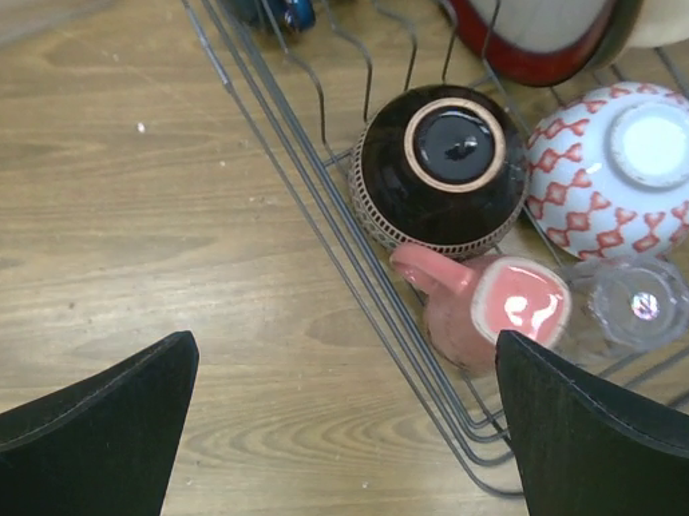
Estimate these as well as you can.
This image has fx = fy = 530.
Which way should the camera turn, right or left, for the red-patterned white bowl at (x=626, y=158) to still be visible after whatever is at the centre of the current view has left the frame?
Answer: right
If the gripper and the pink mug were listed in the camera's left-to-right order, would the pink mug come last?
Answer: yes
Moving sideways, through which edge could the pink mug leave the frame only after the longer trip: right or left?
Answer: left
